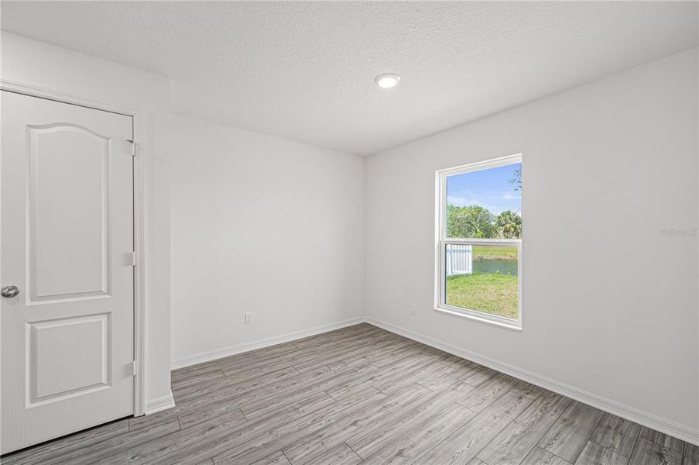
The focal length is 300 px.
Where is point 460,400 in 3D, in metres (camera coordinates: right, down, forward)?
(0.90, 1.36, 2.39)

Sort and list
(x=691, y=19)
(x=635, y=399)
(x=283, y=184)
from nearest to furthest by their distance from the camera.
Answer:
1. (x=691, y=19)
2. (x=635, y=399)
3. (x=283, y=184)

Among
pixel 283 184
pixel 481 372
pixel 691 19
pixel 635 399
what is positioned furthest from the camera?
pixel 283 184

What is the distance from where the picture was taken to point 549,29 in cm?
174

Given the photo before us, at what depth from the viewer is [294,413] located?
7.27ft

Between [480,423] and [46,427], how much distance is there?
2864 millimetres

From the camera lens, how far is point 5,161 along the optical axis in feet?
5.87

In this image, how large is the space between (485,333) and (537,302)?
62cm

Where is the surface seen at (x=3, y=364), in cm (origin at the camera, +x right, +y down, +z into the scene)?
(-207, 79, 177)

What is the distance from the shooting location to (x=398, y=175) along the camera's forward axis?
4055 millimetres

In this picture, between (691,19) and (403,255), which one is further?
(403,255)

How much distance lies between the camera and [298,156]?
3.88m

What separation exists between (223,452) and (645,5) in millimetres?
3478

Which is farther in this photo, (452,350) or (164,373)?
(452,350)

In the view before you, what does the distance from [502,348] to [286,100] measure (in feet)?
10.2

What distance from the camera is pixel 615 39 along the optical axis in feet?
5.99

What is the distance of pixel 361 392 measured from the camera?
2516 mm

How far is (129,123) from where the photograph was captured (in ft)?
7.09

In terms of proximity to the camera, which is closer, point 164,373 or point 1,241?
point 1,241

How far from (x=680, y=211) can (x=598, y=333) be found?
3.29 ft

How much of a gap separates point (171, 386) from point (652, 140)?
4182 millimetres

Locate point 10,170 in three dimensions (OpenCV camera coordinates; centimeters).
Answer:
(-207, -38, 180)

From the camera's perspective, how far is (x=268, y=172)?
11.9 ft
